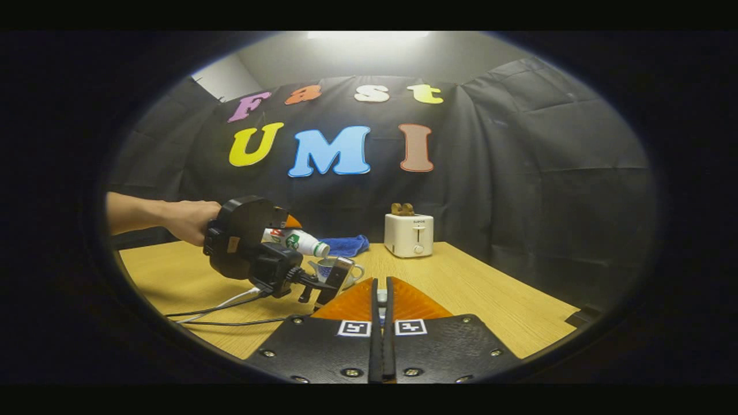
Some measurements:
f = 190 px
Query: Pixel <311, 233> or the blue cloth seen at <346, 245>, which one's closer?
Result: Pretty sure it's the blue cloth seen at <346, 245>.
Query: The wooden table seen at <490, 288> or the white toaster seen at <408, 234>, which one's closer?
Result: Pretty sure it's the wooden table.
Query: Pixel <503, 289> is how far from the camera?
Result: I'd estimate 25.5 cm.
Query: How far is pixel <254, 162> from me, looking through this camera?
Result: It's about 76.2 cm away.
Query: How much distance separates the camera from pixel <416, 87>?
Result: Its depth is about 80.3 cm.
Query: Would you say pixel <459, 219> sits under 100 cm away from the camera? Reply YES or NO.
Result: YES.
